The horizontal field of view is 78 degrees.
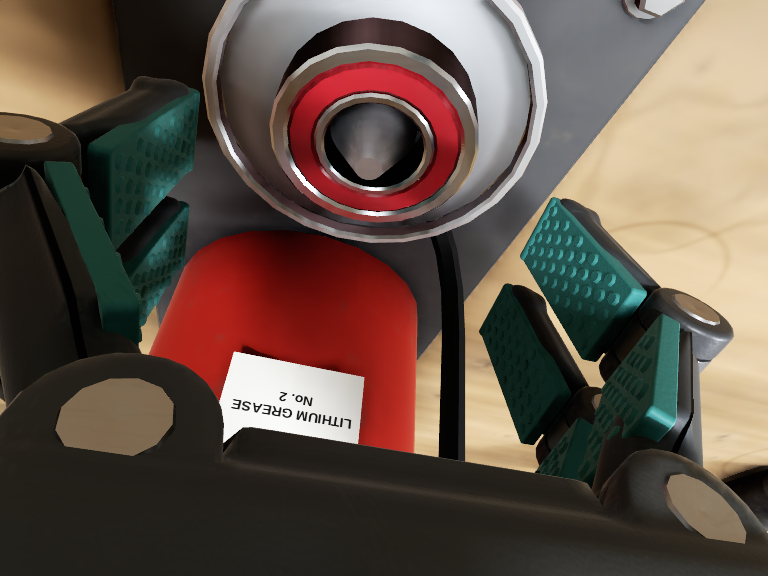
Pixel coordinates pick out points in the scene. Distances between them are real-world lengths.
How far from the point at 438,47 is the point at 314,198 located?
60 millimetres

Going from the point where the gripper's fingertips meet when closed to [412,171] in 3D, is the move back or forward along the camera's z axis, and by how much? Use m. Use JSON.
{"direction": "forward", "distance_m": 0.020}

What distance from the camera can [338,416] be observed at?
206 mm

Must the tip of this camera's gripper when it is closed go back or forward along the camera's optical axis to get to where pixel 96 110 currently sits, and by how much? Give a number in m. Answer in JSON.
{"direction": "back", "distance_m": 0.043}

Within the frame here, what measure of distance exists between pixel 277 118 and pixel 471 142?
5.6 centimetres

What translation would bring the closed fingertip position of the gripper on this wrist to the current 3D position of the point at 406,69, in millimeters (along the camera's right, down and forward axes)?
(11, -44, -8)

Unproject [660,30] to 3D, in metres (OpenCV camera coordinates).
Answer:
(0.099, -0.092, 0.169)

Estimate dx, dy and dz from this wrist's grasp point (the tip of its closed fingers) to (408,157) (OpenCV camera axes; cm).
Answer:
(1.4, -3.1, 2.7)

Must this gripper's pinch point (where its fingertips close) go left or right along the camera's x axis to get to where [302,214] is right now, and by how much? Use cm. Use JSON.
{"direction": "left", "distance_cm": 2.5}

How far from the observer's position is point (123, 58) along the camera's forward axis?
190mm

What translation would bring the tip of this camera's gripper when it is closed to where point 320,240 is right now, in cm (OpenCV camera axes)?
(-2.9, -1.4, 13.3)

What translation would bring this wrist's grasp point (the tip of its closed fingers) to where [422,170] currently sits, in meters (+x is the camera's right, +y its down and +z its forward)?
(0.018, -0.024, 0.017)

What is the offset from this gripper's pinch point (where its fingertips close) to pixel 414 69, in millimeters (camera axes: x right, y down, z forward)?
(13, -44, -8)

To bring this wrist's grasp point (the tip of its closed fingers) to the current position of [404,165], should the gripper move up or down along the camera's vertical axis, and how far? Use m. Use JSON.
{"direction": "up", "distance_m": 0.028}

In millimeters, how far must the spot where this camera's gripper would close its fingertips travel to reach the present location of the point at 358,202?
34

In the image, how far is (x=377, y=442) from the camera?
0.716 feet

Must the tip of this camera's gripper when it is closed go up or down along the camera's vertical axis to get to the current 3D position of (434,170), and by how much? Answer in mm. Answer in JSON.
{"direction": "up", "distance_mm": 24}

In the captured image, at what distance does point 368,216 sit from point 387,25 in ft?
0.194

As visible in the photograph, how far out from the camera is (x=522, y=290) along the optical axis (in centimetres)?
14.3

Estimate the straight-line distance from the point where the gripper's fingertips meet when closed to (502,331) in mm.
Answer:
50
